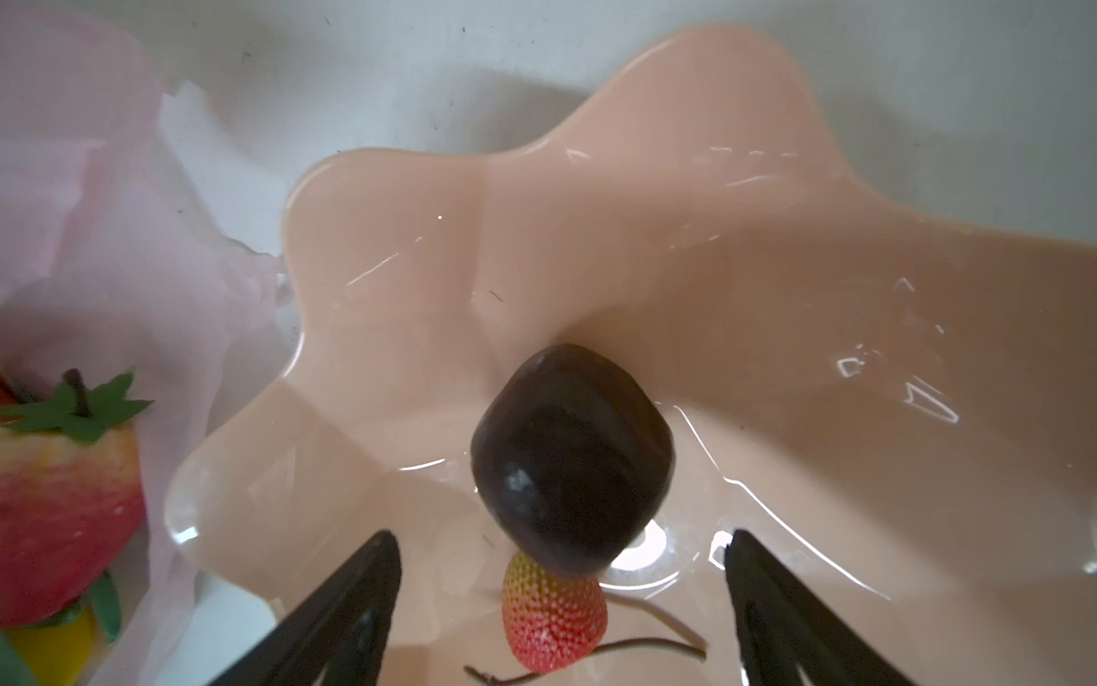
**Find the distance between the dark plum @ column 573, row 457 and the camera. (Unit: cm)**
Approximately 10.1 centimetres.

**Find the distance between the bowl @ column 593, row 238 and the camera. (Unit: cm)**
Approximately 11.2 centimetres.

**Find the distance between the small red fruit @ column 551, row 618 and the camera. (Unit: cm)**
Approximately 13.2 centimetres.

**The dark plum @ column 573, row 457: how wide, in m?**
It's about 0.054 metres across.

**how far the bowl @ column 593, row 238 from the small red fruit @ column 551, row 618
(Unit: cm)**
It's about 12.0 centimetres.

